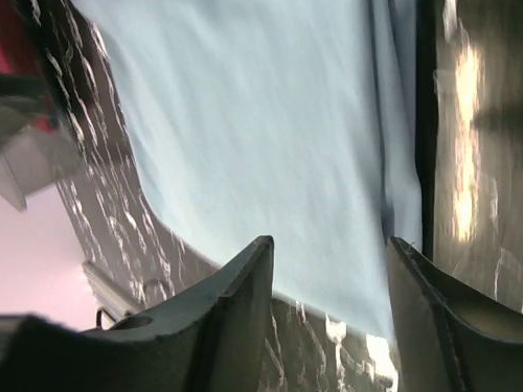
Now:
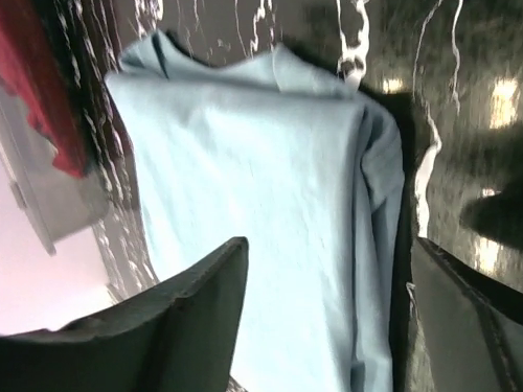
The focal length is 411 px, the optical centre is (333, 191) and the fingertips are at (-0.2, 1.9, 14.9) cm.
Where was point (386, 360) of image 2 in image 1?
[415, 190]
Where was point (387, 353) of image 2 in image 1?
[415, 181]
